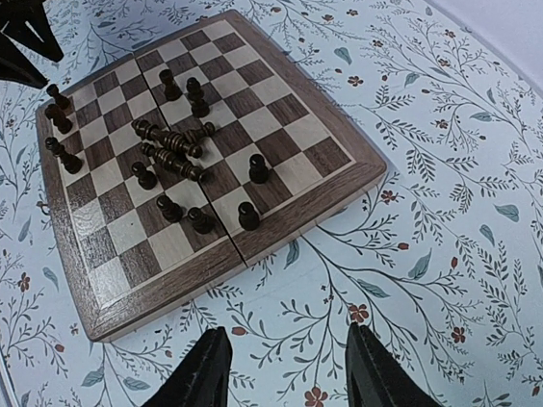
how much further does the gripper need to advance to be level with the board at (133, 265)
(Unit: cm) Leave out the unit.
11.8
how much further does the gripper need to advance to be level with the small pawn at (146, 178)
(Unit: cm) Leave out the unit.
16.9
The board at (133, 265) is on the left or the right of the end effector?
left
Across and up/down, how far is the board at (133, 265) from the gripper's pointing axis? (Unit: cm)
11.7 to the left / 7.6 down
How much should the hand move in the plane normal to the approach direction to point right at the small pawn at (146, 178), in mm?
113 to the left / 26 down
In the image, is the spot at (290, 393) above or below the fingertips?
below
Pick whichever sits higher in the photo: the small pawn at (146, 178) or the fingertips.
the small pawn at (146, 178)
